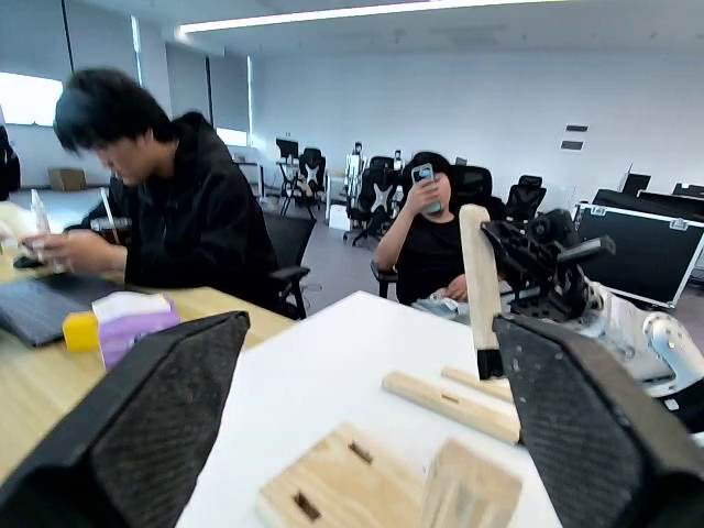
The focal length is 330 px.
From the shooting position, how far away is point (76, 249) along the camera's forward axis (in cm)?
70.6

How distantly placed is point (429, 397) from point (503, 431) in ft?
0.331

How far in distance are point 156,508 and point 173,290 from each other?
0.785 metres

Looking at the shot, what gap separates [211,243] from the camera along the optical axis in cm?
80.9

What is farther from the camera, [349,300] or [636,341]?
[349,300]

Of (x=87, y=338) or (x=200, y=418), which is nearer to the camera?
(x=200, y=418)

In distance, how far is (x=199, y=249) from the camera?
0.810 metres

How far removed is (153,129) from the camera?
75.0 cm

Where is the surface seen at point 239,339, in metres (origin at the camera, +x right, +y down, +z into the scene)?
(-0.035, 0.014, 0.093)

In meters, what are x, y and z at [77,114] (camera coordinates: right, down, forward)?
(-0.570, -0.350, 0.661)

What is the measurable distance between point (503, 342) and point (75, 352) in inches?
25.06

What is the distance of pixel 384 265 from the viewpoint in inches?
41.28

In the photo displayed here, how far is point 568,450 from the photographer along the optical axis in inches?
2.45

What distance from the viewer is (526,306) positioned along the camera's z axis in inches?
11.52

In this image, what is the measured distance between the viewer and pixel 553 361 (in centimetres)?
6.7

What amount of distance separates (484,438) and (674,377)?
0.717 feet

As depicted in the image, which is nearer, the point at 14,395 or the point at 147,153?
the point at 14,395
